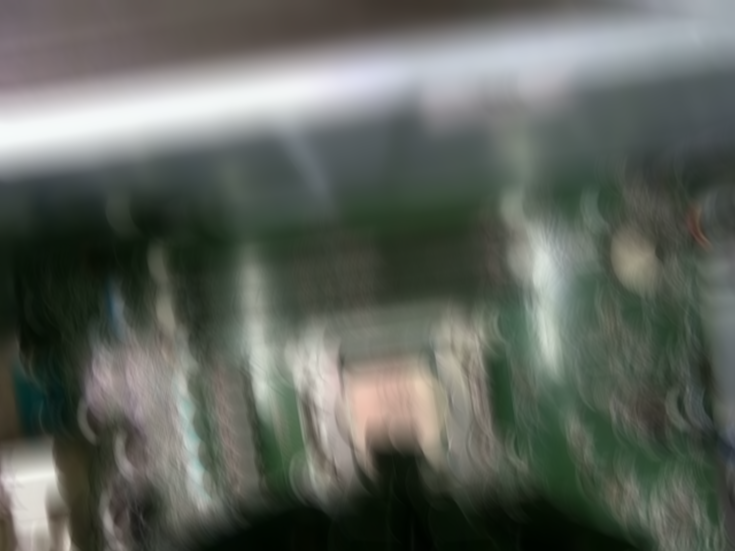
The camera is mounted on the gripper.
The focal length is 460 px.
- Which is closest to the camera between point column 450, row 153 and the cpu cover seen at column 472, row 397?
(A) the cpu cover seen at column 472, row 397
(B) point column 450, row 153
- B
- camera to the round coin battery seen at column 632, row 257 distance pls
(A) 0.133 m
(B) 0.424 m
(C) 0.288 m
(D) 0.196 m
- D
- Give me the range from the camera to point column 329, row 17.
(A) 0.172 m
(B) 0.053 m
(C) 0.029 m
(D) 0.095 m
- B
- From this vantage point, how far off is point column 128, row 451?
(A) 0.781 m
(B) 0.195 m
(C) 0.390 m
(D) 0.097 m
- B
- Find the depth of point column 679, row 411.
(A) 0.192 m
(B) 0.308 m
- A
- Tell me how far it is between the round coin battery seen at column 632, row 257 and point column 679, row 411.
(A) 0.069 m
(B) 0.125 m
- A
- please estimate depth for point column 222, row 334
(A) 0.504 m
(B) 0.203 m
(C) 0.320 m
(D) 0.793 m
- B
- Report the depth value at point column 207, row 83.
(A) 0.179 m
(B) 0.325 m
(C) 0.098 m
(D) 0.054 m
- D
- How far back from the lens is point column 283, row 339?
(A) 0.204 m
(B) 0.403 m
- A
